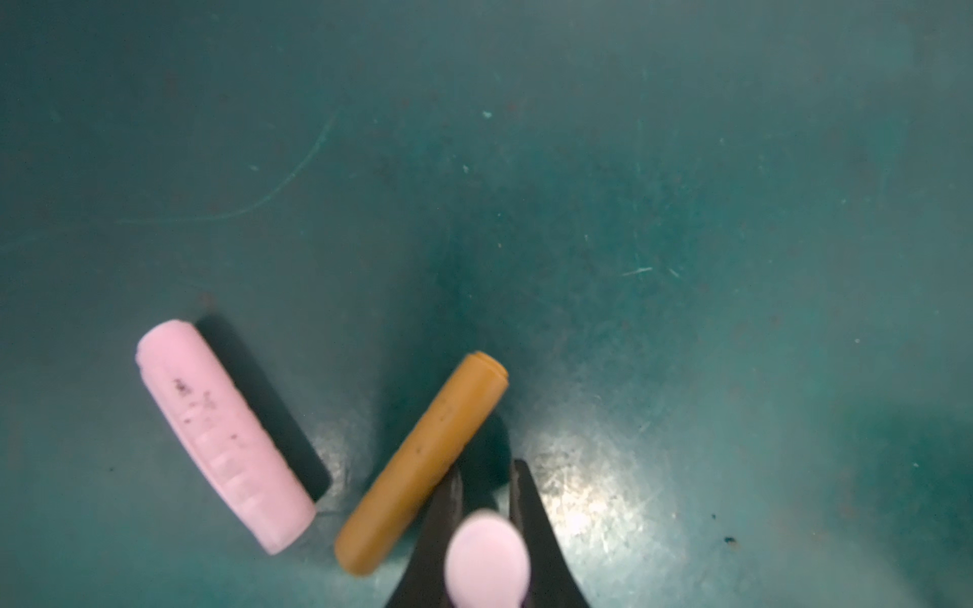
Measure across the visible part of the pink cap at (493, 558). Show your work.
Real span: about 1.5 cm
Edges: (445, 558), (528, 558)
Span in pixels = 528 - 445 = 83 px
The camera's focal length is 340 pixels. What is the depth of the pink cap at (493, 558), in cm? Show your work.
Depth = focal length * real span / span in pixels = 340 * 1.5 / 83 = 6.1 cm
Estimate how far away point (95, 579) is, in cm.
9.3
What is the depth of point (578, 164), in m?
0.100
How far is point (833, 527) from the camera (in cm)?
11.5
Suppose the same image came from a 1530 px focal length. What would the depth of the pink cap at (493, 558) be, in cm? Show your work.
Depth = focal length * real span / span in pixels = 1530 * 1.5 / 83 = 27.7 cm
